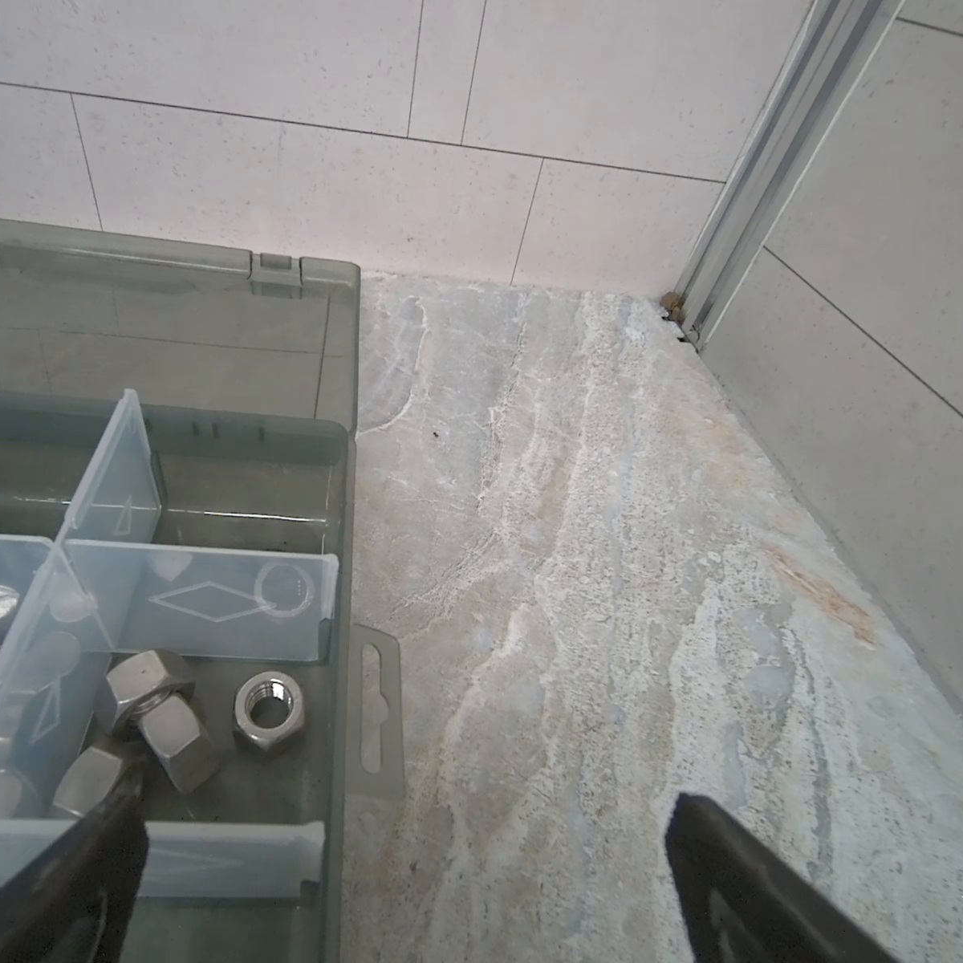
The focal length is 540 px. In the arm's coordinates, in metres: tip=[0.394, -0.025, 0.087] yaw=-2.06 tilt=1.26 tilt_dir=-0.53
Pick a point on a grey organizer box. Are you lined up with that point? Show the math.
Grey organizer box: at (87, 526)
Where the gripper would land if lowered straight down: (363, 926)
Error right in the picture ≈ -0.085 m
Error up in the picture ≈ 0.077 m
Picture right, in the arm's axes = (cos(yaw), sin(yaw)) = (cos(-2.06), sin(-2.06)) = (-0.470, -0.883)
Picture up, in the arm's axes = (-sin(yaw), cos(yaw)) = (0.883, -0.470)
Move = error right * picture right + error up * picture up = -0.085 * (-0.470, -0.883) + 0.077 * (0.883, -0.470) = (0.108, 0.039) m
New position = tip + move = (0.394, -0.025) + (0.108, 0.039) = (0.502, 0.014) m
Length of the move = sqrt(0.108^2 + 0.039^2) = 0.115 m
Lined up (within 0.02 m)? 0.115 >= 0.02, so no
